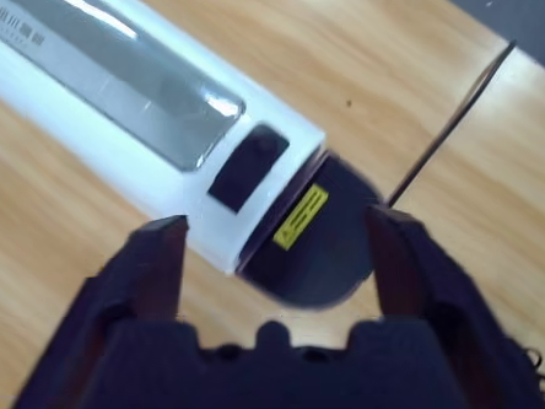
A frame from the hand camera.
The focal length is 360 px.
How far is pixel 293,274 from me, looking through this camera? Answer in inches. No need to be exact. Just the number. 9
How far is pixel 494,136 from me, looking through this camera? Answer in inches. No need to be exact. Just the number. 17
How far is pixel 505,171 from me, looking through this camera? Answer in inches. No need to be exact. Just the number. 17
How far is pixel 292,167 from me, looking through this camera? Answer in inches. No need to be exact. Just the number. 7
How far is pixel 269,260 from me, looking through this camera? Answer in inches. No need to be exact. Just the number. 9
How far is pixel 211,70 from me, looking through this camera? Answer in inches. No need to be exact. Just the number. 8
